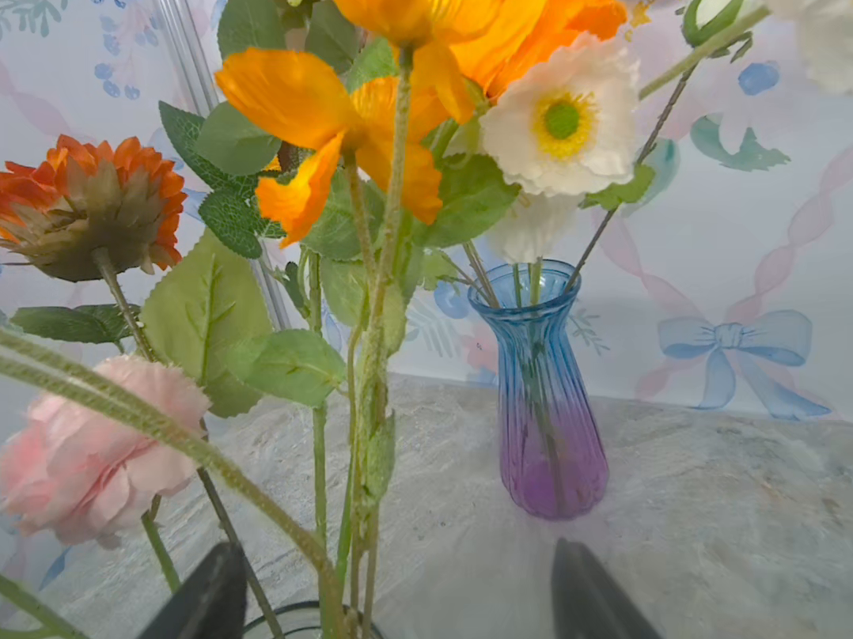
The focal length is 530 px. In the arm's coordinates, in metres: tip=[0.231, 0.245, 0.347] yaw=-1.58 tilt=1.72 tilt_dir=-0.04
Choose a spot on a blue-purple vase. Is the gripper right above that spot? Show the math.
Blue-purple vase: pixel (543, 392)
Where the gripper would land: below the image
Offset right in the image ≈ 0.091 m
Offset up in the image ≈ 0.358 m
Image right, in the arm's axes = (cos(yaw), sin(yaw)) = (cos(-1.58), sin(-1.58)) = (-0.009, -1.000)
Image up, in the arm's axes = (-sin(yaw), cos(yaw)) = (1.000, -0.009)
Move = offset right × image right + offset up × image up = 0.091 × (-0.009, -1.000) + 0.358 × (1.000, -0.009) = (0.357, -0.094) m
Goal = tip + move = (0.231, 0.245) + (0.357, -0.094) = (0.588, 0.151) m
Length of the move = √(0.357² + (-0.094)²) = 0.369 m
Lined up (within 0.02 m)? 0.369 ≥ 0.02, so no
